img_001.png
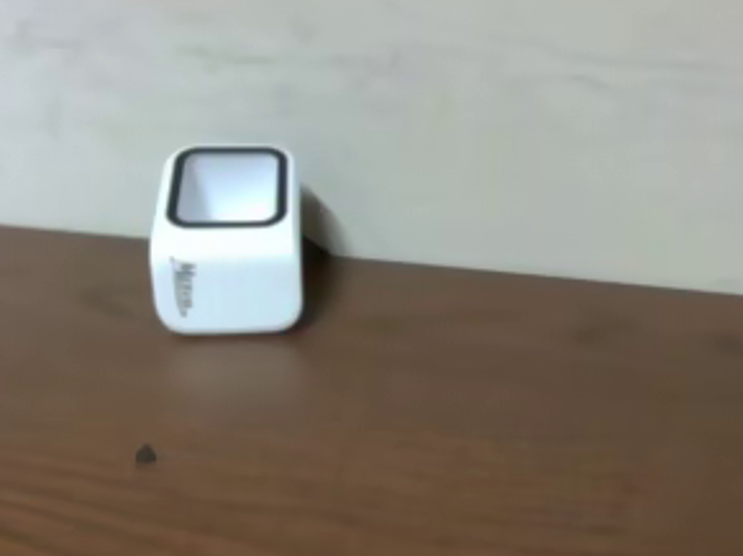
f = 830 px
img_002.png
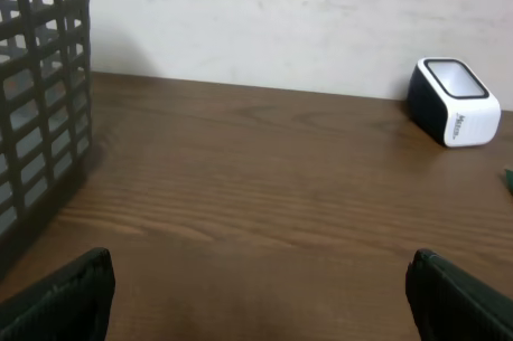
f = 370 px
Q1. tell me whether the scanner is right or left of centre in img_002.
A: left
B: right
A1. B

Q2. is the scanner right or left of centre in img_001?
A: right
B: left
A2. B

